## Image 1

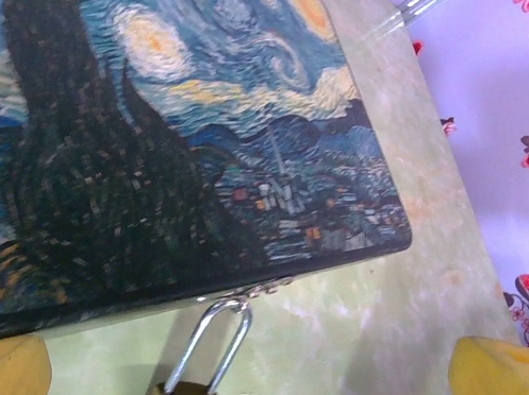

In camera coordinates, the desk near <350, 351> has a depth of 30.4 centimeters.
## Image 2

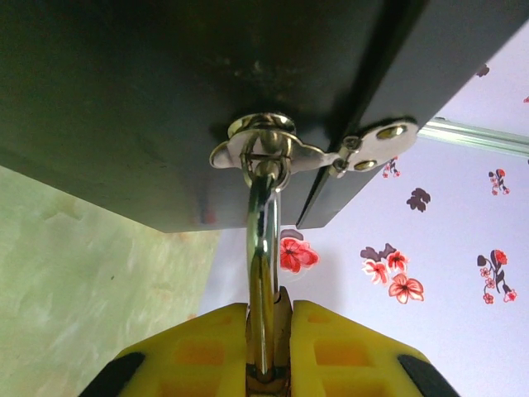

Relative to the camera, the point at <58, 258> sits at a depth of 16.8 centimeters.
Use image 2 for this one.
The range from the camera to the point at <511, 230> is 68.9 centimeters.
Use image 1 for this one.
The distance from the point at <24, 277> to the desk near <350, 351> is 26.2 centimeters.
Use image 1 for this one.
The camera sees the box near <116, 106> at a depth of 12.5 centimeters.
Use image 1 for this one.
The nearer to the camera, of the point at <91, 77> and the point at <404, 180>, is the point at <91, 77>.
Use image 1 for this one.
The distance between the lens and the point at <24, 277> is 8.9 centimeters.
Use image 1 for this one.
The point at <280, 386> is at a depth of 24.4 centimeters.
